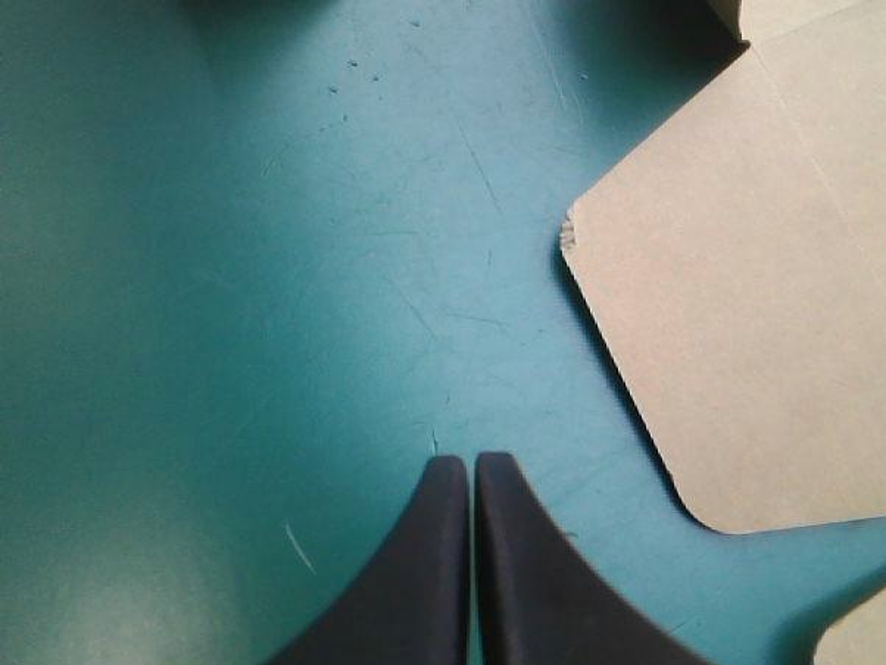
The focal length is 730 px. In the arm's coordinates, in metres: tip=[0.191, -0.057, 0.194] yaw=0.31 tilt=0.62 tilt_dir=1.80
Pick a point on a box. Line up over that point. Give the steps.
Box: pixel (767, 337)
Where the gripper would land: (450, 509)
Offset right in the picture ≈ 0.116 m
Offset up in the picture ≈ 0.057 m
Picture right, in the arm's axes = (cos(yaw), sin(yaw)) = (cos(0.31), sin(0.31)) = (0.952, 0.305)
Picture up, in the arm's axes = (-sin(yaw), cos(yaw)) = (-0.305, 0.952)
Move = offset right × picture right + offset up × picture up = 0.116 × (0.952, 0.305) + 0.057 × (-0.305, 0.952) = (0.093, 0.090) m
New position = tip + move = (0.191, -0.057) + (0.093, 0.090) = (0.284, 0.033) m
Distance to move = √(0.093² + 0.090²) = 0.129 m
Lined up to begin with (within 0.02 m)? 0.129 ≥ 0.02, so no
